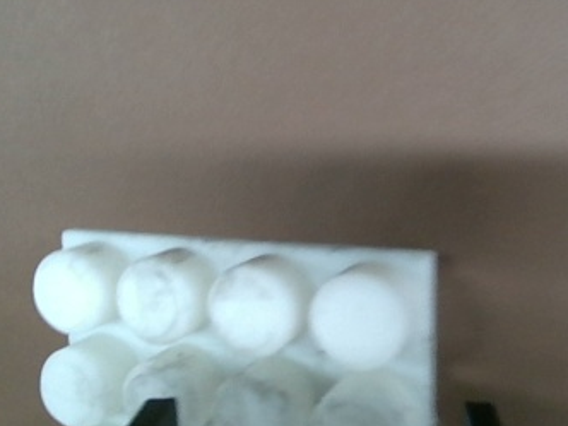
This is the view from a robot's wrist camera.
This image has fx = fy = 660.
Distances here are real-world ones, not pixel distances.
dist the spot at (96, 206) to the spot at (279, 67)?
8.2 centimeters.
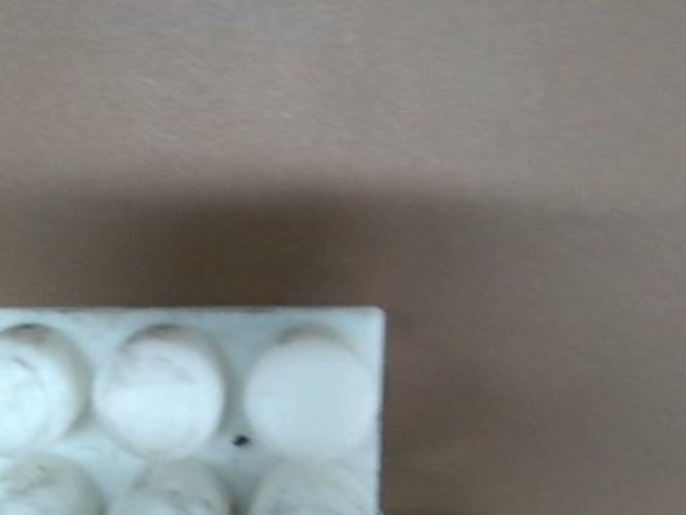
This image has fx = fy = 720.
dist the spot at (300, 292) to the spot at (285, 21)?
5.9 centimeters.
